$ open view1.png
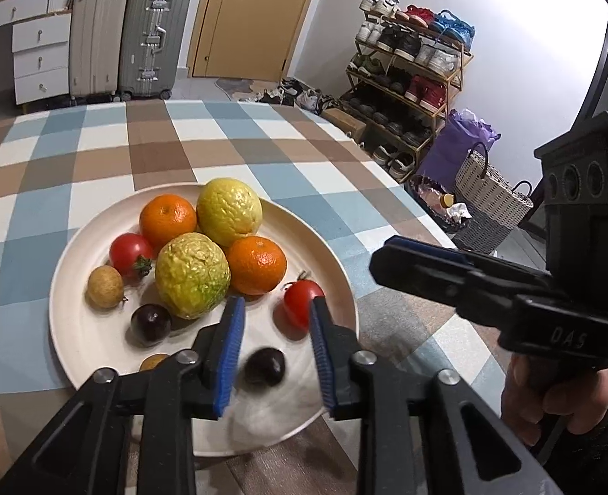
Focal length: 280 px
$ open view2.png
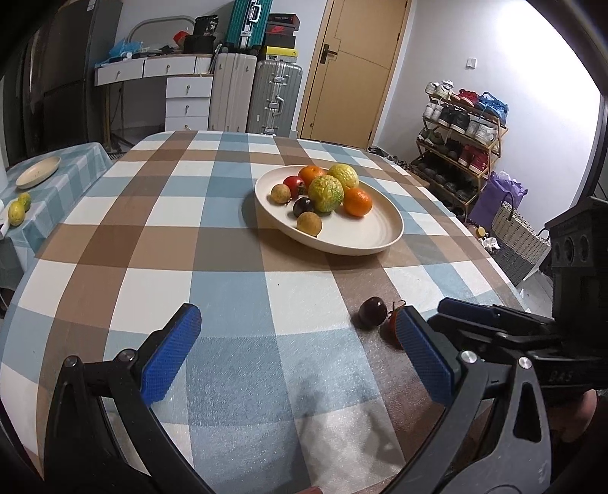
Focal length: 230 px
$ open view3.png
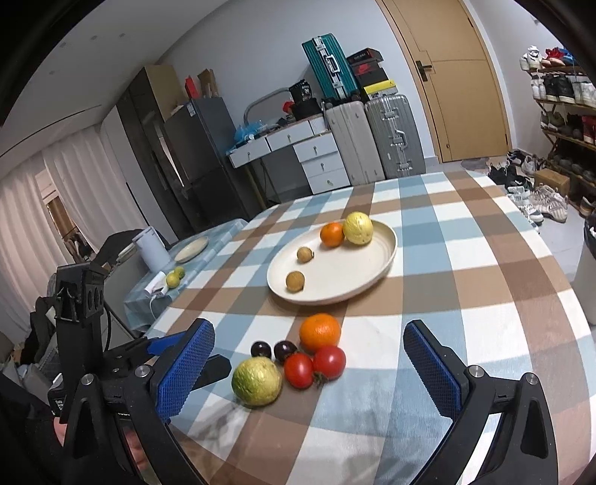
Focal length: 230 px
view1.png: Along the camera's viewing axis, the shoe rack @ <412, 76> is 1.309 m out.
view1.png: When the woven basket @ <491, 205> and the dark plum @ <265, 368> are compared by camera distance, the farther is the woven basket.
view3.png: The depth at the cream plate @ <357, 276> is 0.299 m.
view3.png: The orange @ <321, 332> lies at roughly 0.206 m from the camera.
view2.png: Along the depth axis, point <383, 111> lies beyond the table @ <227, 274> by 2.098 m.
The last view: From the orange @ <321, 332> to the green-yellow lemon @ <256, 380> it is 0.076 m.
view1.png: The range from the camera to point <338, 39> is 1.800 m.
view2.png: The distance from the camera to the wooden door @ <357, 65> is 1.890 m.
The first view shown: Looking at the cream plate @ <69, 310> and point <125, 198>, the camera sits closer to the cream plate @ <69, 310>.
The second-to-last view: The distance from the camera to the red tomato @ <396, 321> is 0.109 m.
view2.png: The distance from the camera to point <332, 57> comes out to 1.801 m.
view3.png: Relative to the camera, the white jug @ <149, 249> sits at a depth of 1.042 m.
